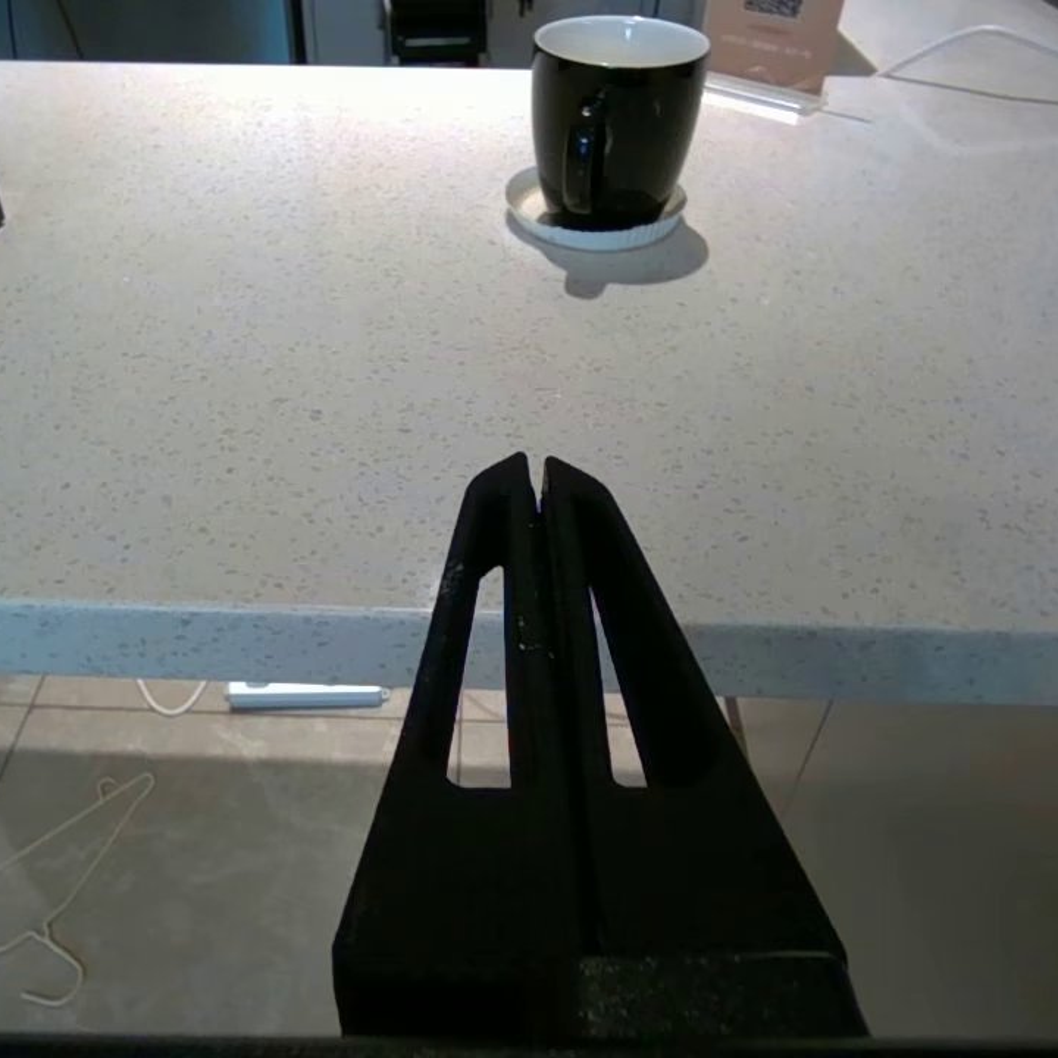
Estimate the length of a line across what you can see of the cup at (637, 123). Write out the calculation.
Physical size ≈ 8.2 cm
Edges: (534, 123), (694, 123)
Size in pixels = 694 − 534 = 160 px
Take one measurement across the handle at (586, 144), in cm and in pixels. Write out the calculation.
Physical size ≈ 5.7 cm
Edges: (574, 212), (595, 96)
Size in pixels = √((595 − 574)² + (212 − 96)²) = 118 px
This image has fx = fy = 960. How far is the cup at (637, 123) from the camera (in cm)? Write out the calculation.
Distance = focal length × physical size / size in pixels = 960 × 8.2 / 160 = 49.2 cm
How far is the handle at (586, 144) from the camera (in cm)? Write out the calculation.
Distance = focal length × physical size / size in pixels = 960 × 5.7 / 118 = 46.4 cm
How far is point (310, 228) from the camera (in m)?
0.55
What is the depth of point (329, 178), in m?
0.60
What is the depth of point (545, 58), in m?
0.48
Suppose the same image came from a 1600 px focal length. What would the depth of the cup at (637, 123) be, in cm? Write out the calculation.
Distance = focal length × physical size / size in pixels = 1600 × 8.2 / 160 = 82.0 cm
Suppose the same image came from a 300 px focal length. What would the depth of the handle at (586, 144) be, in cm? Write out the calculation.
Distance = focal length × physical size / size in pixels = 300 × 5.7 / 118 = 14.5 cm
